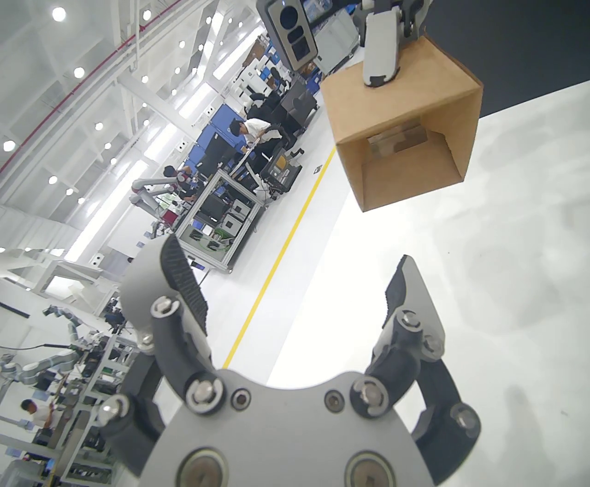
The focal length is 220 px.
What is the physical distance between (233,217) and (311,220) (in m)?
1.373

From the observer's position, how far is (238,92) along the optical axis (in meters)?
3.736

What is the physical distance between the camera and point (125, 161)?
6.427m

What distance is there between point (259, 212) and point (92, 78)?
597.9 centimetres

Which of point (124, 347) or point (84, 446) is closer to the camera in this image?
point (84, 446)

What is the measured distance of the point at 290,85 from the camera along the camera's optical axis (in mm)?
4222

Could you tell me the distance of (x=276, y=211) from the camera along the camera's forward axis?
9.568 feet

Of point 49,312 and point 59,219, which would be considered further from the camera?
point 59,219

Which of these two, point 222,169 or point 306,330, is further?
point 222,169

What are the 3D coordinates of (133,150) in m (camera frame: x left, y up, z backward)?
(4.637, 2.883, -6.427)

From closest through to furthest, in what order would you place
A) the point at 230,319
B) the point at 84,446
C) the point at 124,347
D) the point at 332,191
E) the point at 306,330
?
the point at 306,330, the point at 332,191, the point at 230,319, the point at 84,446, the point at 124,347

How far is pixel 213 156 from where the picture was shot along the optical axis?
9.754ft

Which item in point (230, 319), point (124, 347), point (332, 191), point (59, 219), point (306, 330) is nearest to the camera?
point (306, 330)

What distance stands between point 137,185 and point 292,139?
2611mm

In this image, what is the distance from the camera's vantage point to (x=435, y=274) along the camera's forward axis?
351 mm

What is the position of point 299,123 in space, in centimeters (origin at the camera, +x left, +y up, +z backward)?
(-22.3, 216.4, -385.4)

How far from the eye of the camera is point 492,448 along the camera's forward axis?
7.87 inches

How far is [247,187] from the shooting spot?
3322 mm

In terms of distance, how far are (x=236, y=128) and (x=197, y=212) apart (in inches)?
55.44

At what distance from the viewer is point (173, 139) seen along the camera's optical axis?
264.71 inches

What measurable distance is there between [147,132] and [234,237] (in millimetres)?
5882

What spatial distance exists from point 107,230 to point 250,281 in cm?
640.9

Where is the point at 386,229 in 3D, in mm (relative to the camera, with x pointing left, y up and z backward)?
(-218, 35, -480)
